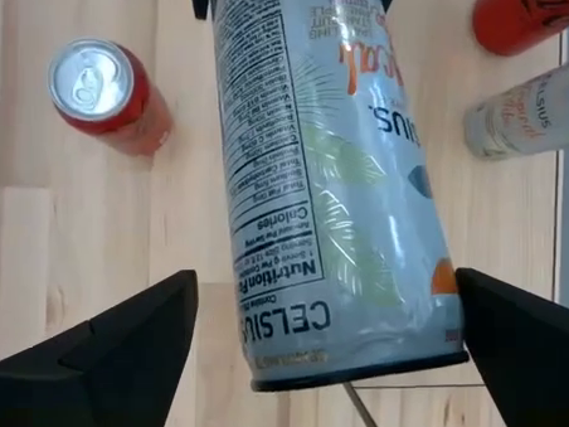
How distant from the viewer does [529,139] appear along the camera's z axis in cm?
30.3

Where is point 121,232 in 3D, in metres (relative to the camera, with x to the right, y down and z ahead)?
(-0.152, 0.018, 0.386)

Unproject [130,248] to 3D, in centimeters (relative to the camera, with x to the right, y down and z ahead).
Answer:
(-14.4, 3.3, 38.7)

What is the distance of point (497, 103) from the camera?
0.331 m

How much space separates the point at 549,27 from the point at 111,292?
0.433 metres

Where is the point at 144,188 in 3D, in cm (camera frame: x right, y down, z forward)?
(-13.2, -2.4, 38.8)

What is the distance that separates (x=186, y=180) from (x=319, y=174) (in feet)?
1.031

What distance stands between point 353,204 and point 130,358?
0.177ft

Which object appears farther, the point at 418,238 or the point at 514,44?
the point at 514,44

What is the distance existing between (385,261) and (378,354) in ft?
0.063

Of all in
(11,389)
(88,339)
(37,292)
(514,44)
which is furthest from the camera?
(37,292)

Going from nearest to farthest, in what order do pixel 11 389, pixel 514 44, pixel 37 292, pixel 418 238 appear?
pixel 11 389 < pixel 418 238 < pixel 514 44 < pixel 37 292

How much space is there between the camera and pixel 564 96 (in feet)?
0.836

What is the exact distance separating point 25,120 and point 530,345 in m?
0.427

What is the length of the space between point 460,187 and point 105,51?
0.309 m

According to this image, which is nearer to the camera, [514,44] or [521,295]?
[521,295]

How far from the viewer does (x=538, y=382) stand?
75 millimetres

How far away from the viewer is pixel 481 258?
378 millimetres

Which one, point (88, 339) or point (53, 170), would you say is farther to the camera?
point (53, 170)

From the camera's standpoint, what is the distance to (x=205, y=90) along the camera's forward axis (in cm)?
39.4

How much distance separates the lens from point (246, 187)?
4.16 inches

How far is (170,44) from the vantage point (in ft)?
1.282

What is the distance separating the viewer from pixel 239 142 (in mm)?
109
